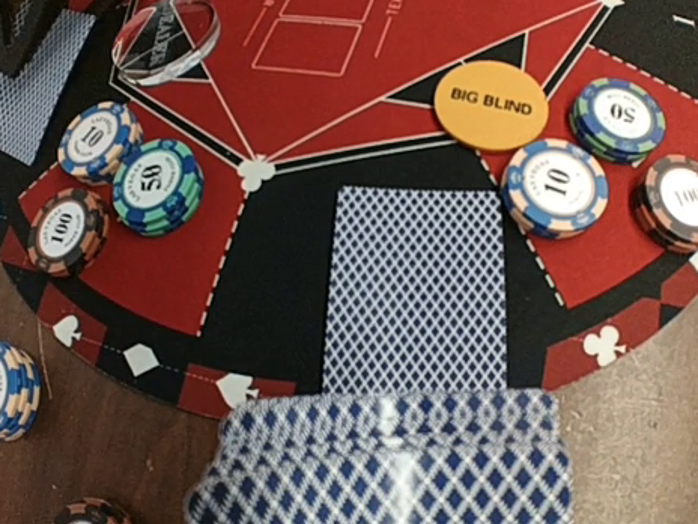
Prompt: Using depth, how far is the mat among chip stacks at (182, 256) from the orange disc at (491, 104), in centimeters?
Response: 14.1cm

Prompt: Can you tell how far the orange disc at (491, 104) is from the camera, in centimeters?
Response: 19.9cm

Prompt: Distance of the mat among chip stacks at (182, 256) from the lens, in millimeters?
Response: 197mm

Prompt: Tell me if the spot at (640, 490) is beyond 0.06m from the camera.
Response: yes

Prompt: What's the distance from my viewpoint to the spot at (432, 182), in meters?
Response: 0.194m

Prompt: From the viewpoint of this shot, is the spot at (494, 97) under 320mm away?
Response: yes

